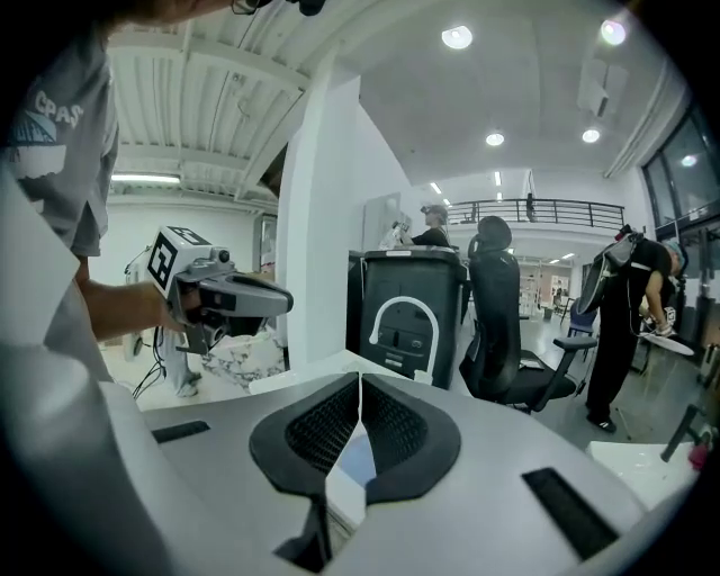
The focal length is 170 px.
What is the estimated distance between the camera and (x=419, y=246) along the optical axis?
809 mm

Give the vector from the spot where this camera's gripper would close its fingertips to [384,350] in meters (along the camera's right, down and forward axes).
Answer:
(0.140, 0.307, 0.831)

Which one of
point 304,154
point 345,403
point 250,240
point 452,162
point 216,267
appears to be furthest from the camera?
point 452,162

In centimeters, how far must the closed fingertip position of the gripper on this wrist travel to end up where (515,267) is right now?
67.9

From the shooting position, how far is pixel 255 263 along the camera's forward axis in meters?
2.235

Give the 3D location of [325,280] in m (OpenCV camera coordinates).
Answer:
(-0.160, -0.032, 0.758)

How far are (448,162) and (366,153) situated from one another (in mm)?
3445

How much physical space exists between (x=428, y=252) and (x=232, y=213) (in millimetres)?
3968

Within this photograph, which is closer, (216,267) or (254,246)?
(216,267)

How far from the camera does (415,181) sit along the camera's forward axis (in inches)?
176.92

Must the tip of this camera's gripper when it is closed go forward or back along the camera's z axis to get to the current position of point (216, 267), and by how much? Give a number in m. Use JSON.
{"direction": "forward", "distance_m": 0.075}

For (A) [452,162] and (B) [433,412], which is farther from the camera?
(A) [452,162]

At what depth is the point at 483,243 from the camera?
67.2 centimetres

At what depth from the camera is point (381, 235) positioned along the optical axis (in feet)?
7.005

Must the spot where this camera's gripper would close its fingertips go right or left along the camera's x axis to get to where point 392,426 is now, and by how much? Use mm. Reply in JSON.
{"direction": "right", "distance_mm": 22}

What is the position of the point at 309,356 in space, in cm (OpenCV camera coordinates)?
(-23.3, 31.3, 72.9)

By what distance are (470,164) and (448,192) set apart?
1.320 metres

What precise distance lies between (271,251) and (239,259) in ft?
5.329

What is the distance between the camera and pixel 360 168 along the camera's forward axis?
209.6cm

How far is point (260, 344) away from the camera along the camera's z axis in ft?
2.726

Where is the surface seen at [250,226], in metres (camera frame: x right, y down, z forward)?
(-2.448, -1.351, 3.259)

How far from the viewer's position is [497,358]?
0.638 meters

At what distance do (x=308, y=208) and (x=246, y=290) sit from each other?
597 mm

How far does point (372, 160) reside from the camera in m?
2.275

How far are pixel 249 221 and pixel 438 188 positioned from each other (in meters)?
5.768

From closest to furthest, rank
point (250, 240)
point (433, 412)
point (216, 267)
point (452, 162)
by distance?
point (433, 412)
point (216, 267)
point (250, 240)
point (452, 162)
